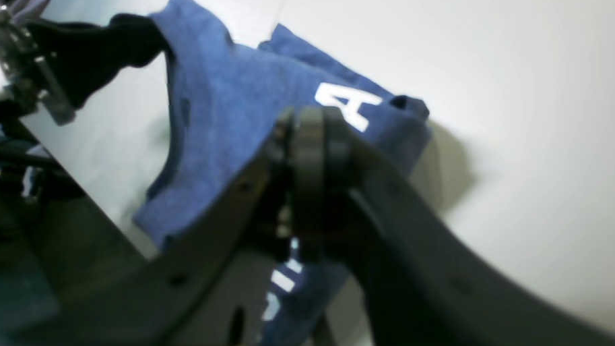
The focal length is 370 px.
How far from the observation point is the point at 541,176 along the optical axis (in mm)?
199

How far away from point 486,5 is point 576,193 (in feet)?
0.429

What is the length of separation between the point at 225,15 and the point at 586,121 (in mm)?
337

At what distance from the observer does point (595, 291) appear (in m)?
0.177

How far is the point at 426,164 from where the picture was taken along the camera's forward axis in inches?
9.27

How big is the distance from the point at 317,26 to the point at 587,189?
0.229m

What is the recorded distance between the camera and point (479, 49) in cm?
23.1

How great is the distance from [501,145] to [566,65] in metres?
0.056

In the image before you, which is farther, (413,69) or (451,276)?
(413,69)

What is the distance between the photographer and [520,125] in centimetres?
21.0

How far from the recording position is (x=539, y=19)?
0.215 metres

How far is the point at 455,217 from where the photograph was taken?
0.218 m

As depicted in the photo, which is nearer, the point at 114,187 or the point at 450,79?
the point at 450,79

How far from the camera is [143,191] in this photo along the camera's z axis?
0.398 m

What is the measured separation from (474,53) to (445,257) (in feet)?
0.688

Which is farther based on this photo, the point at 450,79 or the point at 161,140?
the point at 161,140

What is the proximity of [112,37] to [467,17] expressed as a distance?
303mm

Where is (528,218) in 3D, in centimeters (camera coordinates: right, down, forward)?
(12.0, 2.4, 19.8)

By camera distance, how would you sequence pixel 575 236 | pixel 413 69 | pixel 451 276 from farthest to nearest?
1. pixel 413 69
2. pixel 575 236
3. pixel 451 276

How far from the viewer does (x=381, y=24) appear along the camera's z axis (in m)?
0.276

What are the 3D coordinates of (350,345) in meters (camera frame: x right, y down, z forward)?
(0.027, 0.109, 0.239)

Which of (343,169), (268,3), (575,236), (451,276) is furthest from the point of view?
(268,3)

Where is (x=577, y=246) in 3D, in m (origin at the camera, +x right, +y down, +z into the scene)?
(0.136, 0.037, 0.184)
